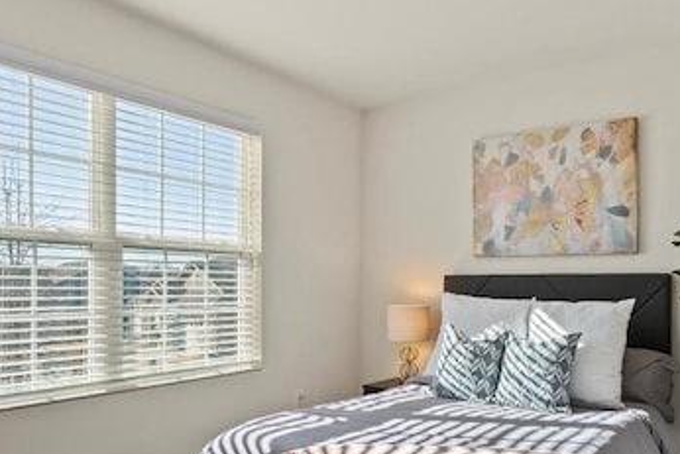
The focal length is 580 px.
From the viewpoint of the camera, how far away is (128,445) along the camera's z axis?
3.16 metres

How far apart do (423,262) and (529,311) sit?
1249mm

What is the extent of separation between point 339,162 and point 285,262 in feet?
3.24

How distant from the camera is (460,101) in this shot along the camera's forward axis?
430 centimetres

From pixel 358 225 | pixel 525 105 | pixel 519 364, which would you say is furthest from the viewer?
pixel 358 225

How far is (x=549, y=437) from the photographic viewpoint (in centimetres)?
220

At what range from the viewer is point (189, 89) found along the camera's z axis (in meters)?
3.62

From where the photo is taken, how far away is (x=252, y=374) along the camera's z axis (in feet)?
12.6

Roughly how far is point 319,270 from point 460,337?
152 cm

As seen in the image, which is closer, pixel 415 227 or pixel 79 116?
pixel 79 116

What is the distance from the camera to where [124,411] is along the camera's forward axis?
3.16m

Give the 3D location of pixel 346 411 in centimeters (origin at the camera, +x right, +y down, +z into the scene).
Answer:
(4, 89, 271)

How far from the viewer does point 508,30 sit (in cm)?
335

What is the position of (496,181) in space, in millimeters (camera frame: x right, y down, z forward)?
(1097, -307, 3992)

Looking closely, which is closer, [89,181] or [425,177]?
[89,181]

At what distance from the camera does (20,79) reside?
2937 mm

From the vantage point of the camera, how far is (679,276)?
3.09 meters

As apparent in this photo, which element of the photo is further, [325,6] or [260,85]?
[260,85]

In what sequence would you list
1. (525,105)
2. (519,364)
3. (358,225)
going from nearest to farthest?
(519,364) → (525,105) → (358,225)

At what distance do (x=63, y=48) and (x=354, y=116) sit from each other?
7.46ft

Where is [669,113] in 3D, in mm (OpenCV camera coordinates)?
(1971, -679, 3354)

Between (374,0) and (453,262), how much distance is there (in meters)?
1.90

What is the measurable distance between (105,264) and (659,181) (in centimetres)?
316
